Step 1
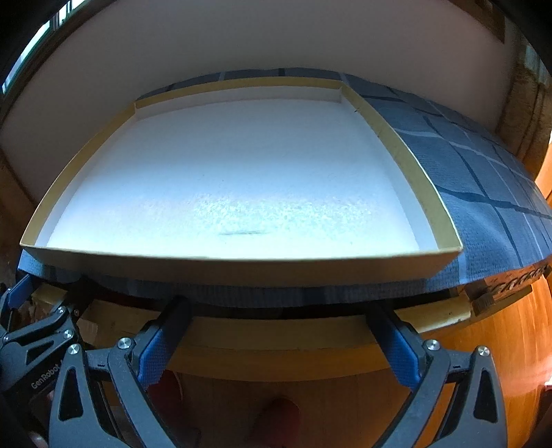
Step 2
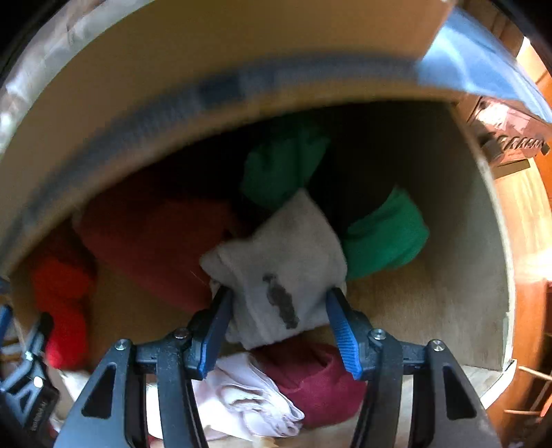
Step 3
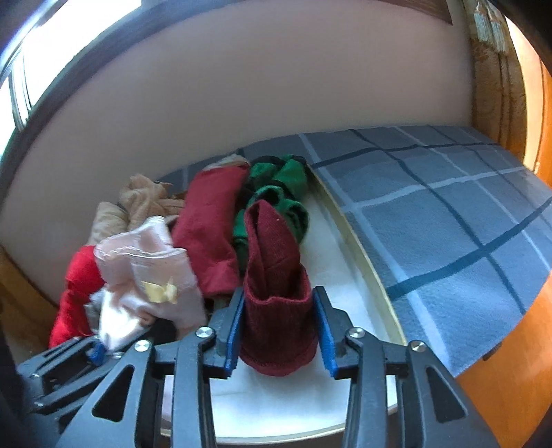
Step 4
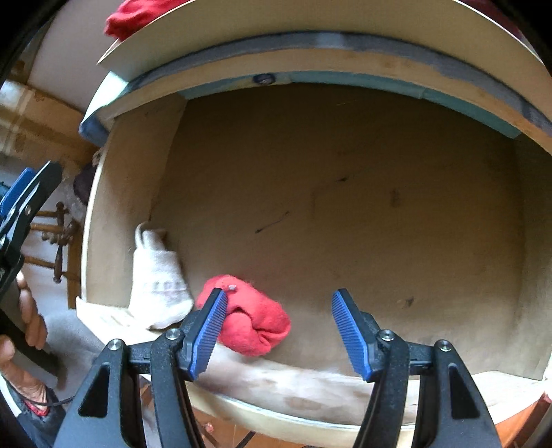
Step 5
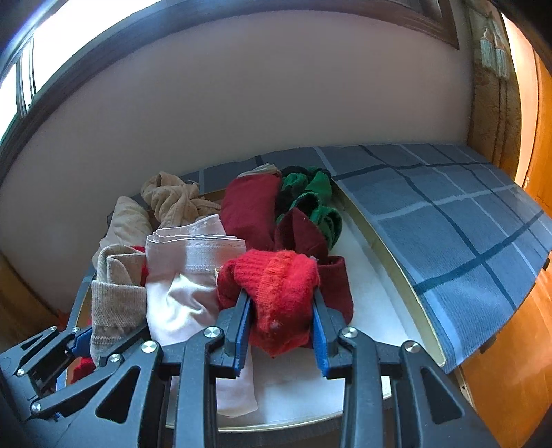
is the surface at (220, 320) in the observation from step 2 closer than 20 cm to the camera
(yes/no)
yes
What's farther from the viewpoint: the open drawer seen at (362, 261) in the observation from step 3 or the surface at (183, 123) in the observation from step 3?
surface at (183, 123) in the observation from step 3
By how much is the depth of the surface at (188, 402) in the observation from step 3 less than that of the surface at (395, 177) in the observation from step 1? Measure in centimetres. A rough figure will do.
9
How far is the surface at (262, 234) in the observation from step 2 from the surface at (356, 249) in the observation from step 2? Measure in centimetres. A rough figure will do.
5
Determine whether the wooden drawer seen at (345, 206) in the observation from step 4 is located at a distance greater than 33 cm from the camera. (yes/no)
no
